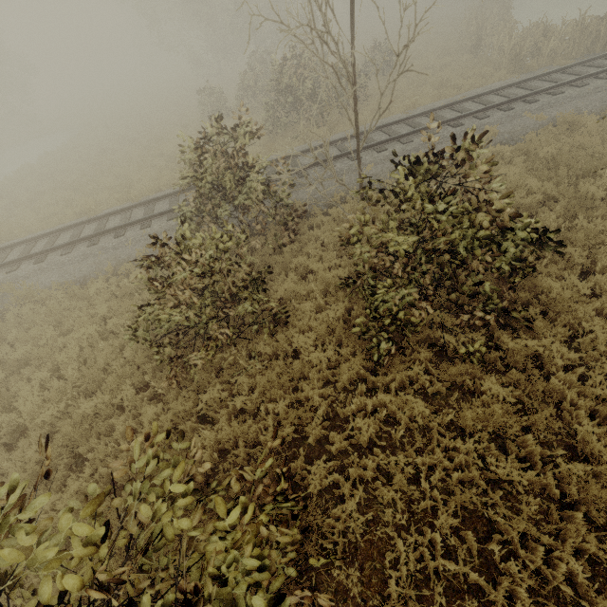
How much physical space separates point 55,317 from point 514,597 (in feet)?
38.2

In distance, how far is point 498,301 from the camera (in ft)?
20.0

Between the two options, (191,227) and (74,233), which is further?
(74,233)

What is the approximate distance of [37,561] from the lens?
6.48 feet

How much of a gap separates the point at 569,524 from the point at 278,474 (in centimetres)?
369

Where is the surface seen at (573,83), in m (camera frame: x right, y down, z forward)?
(10.58, -8.61, 11.90)

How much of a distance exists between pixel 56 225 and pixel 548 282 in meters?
18.2

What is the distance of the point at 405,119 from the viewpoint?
1277 centimetres

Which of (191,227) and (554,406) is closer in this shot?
(554,406)

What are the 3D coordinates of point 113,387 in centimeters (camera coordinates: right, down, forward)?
(-410, 181, 655)

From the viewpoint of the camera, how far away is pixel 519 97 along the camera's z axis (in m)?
11.8

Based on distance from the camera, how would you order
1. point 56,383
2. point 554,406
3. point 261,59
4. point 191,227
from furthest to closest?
point 261,59 > point 191,227 > point 56,383 > point 554,406

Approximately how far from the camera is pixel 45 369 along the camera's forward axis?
7535mm

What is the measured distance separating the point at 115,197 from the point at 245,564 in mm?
15673

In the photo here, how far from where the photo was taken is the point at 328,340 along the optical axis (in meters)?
6.35

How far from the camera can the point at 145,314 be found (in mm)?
5344

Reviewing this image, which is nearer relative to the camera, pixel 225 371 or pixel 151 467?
pixel 151 467

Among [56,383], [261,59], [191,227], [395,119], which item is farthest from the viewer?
[261,59]

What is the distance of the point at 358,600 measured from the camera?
12.8 ft

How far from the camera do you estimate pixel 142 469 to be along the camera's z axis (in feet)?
11.8

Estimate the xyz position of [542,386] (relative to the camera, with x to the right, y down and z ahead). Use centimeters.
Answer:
(378, 131, 479)
